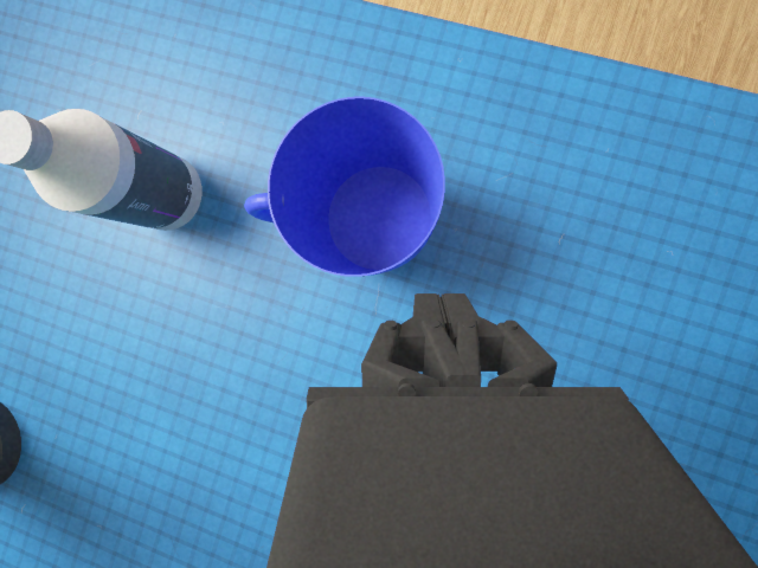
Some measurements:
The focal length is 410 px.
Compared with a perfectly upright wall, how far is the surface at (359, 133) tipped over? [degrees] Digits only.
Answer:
4
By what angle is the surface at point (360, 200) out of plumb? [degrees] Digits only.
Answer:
90
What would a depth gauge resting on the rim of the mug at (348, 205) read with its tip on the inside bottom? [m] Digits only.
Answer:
0.108
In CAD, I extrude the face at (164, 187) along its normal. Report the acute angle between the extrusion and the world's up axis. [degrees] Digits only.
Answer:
90
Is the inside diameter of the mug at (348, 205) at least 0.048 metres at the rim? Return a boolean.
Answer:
true
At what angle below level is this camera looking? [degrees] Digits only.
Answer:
83
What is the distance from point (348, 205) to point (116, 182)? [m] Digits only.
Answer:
0.162
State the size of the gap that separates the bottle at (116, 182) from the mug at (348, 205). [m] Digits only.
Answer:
0.080
